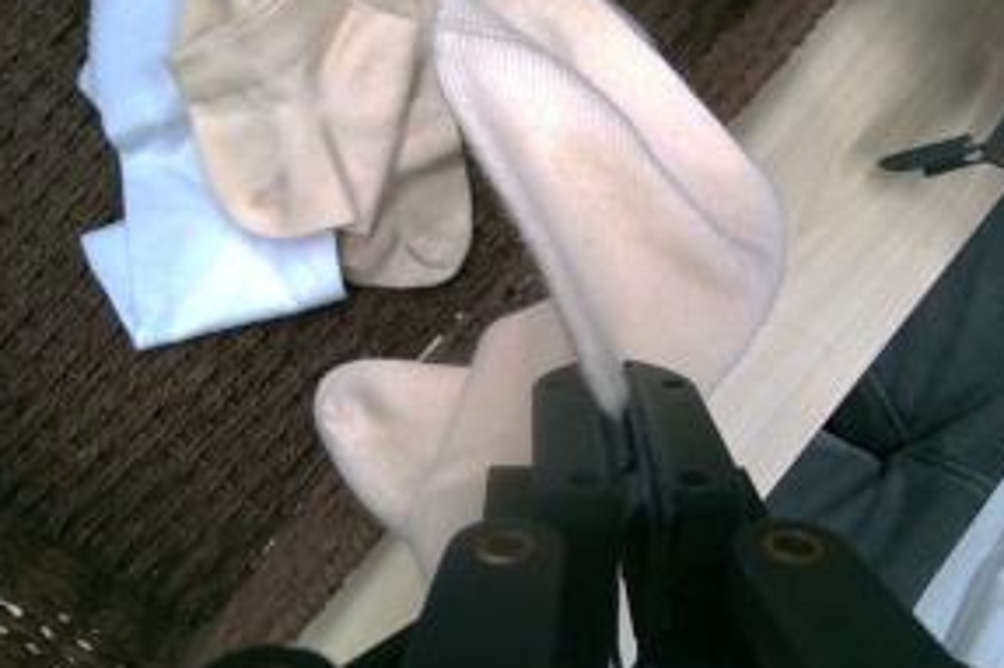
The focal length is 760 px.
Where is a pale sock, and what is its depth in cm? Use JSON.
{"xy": [197, 281], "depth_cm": 29.0}
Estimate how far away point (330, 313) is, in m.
0.313
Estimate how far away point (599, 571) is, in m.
0.083
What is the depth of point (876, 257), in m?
0.372
